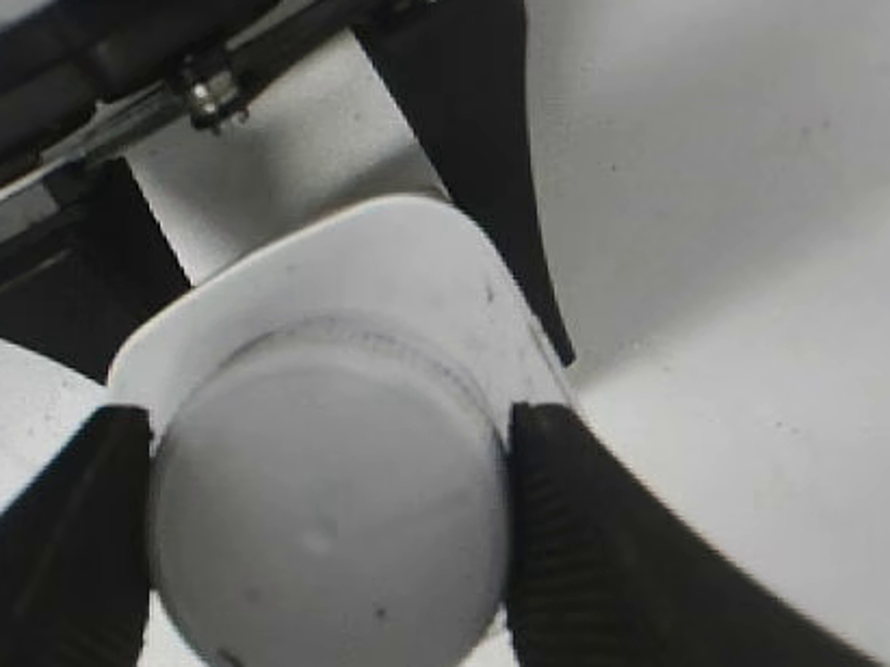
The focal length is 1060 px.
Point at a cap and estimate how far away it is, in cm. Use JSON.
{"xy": [325, 548], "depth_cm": 10.3}
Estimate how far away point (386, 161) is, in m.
0.21
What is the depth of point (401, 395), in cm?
10.3
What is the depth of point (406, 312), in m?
0.13
